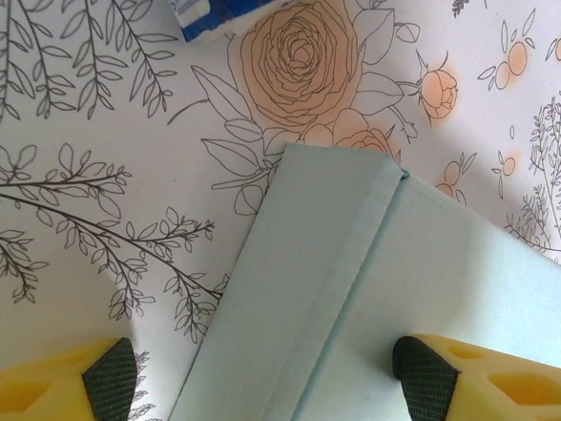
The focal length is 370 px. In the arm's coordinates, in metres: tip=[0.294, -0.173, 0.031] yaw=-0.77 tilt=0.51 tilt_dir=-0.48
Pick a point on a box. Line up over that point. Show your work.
Box: pixel (379, 295)
Going straight down, the gripper lands at: (266, 354)
Error right in the picture ≈ 0.018 m
Error up in the picture ≈ 0.020 m
Picture right, in the arm's axes = (cos(yaw), sin(yaw)) = (cos(-0.77), sin(-0.77)) = (0.718, -0.696)
Picture up, in the arm's axes = (-sin(yaw), cos(yaw)) = (0.696, 0.718)
Move = error right × picture right + error up × picture up = 0.018 × (0.718, -0.696) + 0.020 × (0.696, 0.718) = (0.027, 0.002) m
New position = tip + move = (0.294, -0.173) + (0.027, 0.002) = (0.321, -0.171) m
Length of the move = √(0.027² + 0.002²) = 0.027 m
Lined up before moving (within 0.02 m)? 0.027 ≥ 0.02, so no
